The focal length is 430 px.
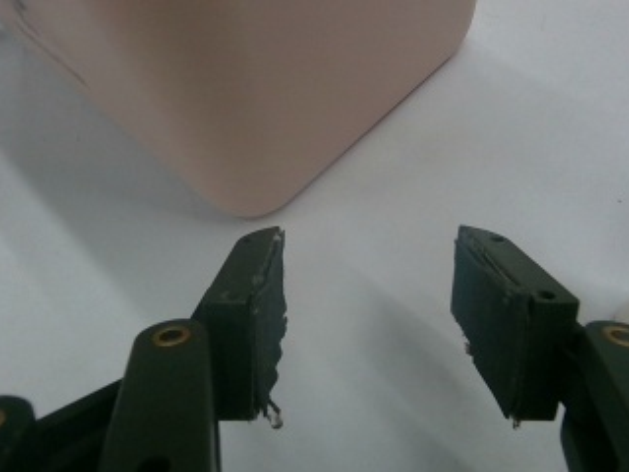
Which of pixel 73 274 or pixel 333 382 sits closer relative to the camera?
pixel 333 382

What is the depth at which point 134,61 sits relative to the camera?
103 millimetres

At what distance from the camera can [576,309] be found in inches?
2.67

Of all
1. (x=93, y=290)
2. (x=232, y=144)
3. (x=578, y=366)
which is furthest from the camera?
(x=93, y=290)

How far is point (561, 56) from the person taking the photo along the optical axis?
0.18m

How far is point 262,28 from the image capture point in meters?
0.10

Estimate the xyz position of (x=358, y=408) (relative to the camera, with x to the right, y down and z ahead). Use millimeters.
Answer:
(13, 50, 125)

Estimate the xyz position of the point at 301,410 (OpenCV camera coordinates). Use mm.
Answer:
(-4, 51, 126)

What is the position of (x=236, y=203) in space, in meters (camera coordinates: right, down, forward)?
(-0.027, -0.011, 0.149)

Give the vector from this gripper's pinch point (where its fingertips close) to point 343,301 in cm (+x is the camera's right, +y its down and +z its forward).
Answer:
(-0.4, 1.5, 3.0)

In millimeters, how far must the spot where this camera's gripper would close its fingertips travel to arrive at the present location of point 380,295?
33

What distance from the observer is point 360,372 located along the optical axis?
0.13 meters

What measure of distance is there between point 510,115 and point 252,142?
110 millimetres

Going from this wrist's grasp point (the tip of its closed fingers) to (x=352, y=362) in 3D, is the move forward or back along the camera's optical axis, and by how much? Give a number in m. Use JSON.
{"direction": "forward", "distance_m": 0.019}

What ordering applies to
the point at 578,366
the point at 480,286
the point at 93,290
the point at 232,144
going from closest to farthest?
1. the point at 578,366
2. the point at 480,286
3. the point at 232,144
4. the point at 93,290

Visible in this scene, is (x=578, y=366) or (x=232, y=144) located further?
(x=232, y=144)

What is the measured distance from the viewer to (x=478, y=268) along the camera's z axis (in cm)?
8.6

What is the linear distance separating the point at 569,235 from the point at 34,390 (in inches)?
7.27

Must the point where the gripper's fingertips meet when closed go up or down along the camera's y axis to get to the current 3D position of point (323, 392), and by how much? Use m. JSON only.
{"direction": "down", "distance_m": 0.040}

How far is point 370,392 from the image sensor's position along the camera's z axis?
0.414 ft

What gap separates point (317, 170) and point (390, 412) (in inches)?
3.41

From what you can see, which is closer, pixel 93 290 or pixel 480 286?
pixel 480 286

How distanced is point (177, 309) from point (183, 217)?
0.04 meters

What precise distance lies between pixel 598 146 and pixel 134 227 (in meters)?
0.18

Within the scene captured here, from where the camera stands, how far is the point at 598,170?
0.15 meters

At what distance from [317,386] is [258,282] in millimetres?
64

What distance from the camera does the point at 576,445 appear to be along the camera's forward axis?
6.4 cm
